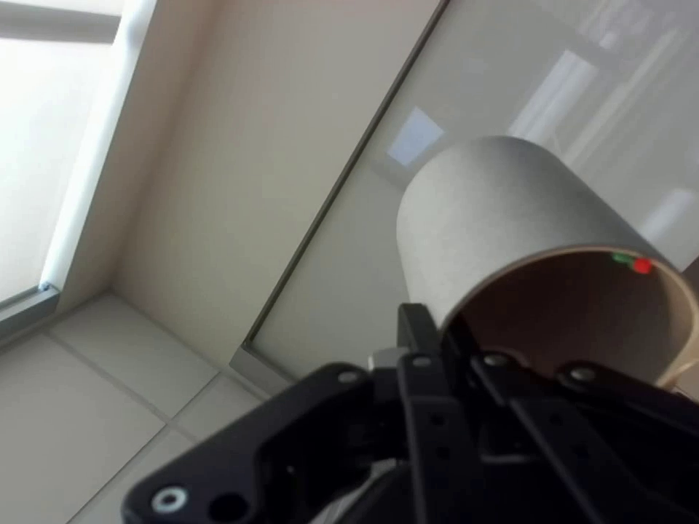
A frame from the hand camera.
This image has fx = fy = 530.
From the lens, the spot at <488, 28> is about 123 centimeters away.
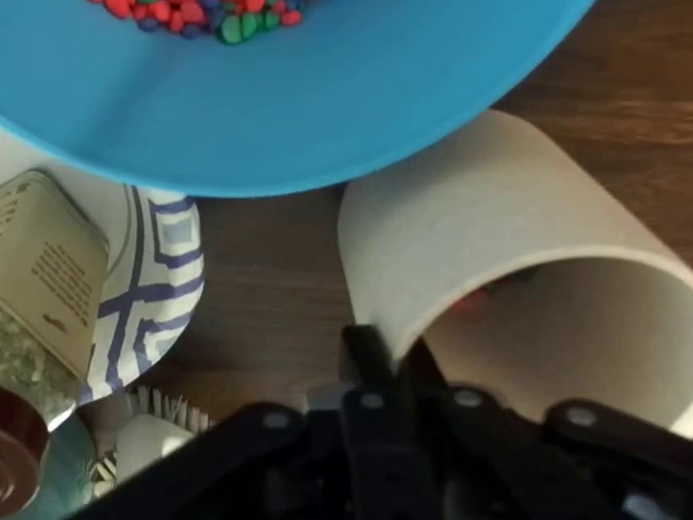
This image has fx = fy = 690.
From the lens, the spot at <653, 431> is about 12 centimeters away.
